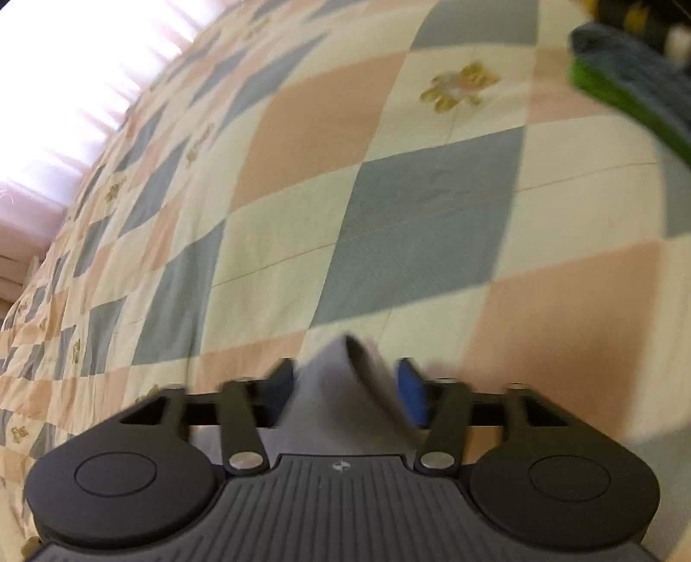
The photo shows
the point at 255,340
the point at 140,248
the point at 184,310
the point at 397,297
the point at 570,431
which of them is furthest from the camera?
the point at 140,248

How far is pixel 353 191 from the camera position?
257 mm

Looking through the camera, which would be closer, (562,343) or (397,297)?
(562,343)

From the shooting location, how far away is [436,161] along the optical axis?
0.770ft

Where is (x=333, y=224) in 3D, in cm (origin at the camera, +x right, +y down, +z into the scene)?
(-0.9, -5.9, 25.8)

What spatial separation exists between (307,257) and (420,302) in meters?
0.10

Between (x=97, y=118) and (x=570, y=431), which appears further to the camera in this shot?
(x=97, y=118)

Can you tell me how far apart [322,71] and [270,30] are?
0.34 metres

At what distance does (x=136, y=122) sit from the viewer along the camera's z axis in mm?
675

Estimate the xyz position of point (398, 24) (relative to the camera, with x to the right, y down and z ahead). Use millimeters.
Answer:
(63, -323, 281)

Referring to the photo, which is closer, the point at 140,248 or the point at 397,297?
the point at 397,297

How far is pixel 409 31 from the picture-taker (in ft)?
0.89

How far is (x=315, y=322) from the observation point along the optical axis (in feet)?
0.82

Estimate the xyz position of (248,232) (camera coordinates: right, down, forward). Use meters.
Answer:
(-0.090, -0.060, 0.289)

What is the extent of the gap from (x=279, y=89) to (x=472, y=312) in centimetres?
30.8

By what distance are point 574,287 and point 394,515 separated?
188 millimetres

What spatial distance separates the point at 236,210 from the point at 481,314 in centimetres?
23.8

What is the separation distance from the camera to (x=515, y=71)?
224 mm

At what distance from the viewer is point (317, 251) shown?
26.0 centimetres

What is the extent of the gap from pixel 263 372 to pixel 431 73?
31.8cm

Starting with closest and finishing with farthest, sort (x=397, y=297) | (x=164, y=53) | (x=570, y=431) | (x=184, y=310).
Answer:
1. (x=570, y=431)
2. (x=397, y=297)
3. (x=184, y=310)
4. (x=164, y=53)

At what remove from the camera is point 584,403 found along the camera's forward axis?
148 mm

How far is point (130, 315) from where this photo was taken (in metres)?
0.39
